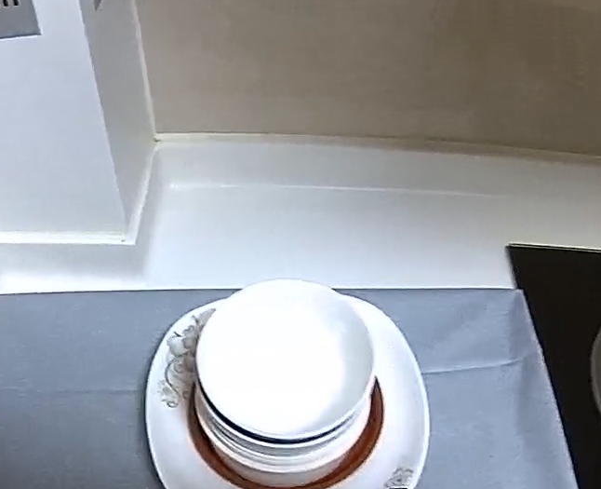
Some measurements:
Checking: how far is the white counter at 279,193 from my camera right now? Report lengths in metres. 0.740 m or so.
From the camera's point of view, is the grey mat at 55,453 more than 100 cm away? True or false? False.
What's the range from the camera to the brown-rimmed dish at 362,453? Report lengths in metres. Roughly 0.514 m.
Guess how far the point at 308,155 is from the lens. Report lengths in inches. 28.4 in.
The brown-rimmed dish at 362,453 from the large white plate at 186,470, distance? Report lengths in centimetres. About 13.5 cm, straight-line.
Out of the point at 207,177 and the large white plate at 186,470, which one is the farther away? The more distant is the point at 207,177.
